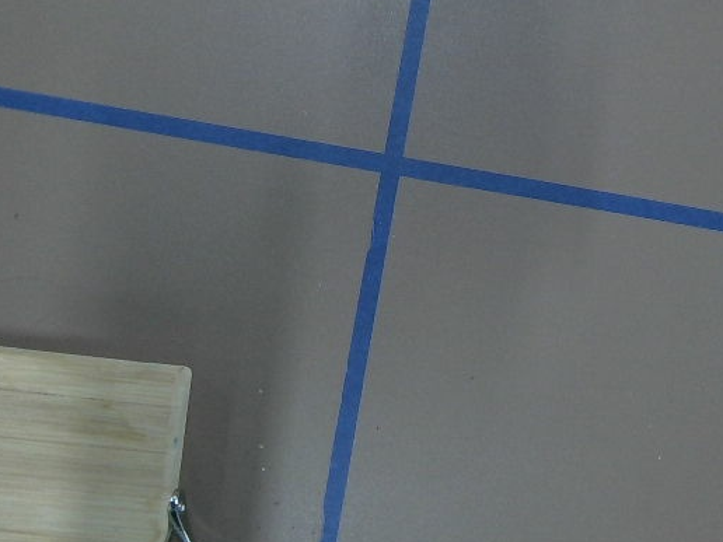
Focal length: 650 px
Does the spot at (384, 167) lie beyond 23 cm of the camera?
Answer:
yes
Tell me the distance from the camera to the spot at (439, 534).
Answer:
34.6 cm
is the camera less than 70 cm away from the spot at (201, 292)
Answer:
yes
